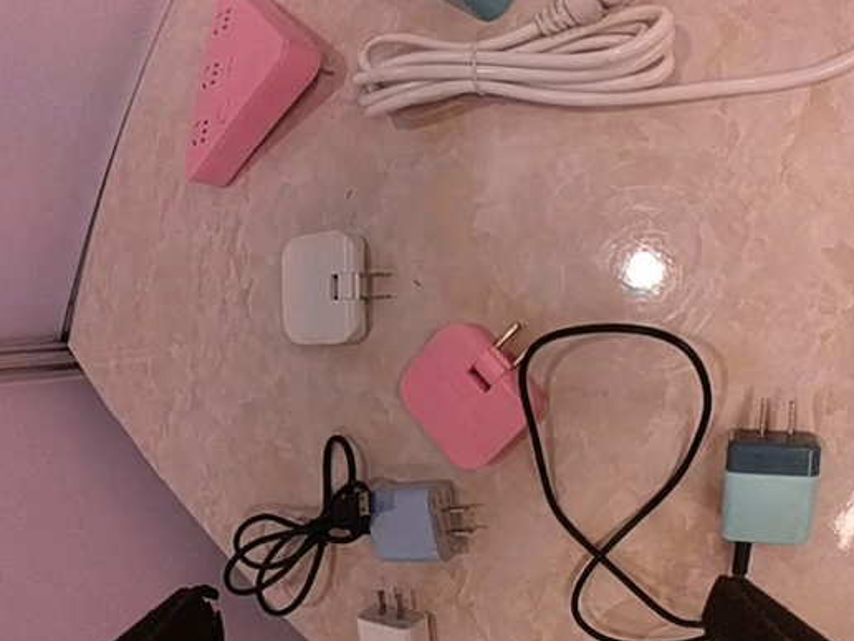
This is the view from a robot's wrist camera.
Camera's view: is rightward or leftward the way to push the pink adapter near [459, 385] so it ends up touching the white adapter near [326, 282]?
Answer: leftward
From the wrist camera's view, which side of the white adapter near [326, 282] faces away from the gripper: right or left?
Answer: left
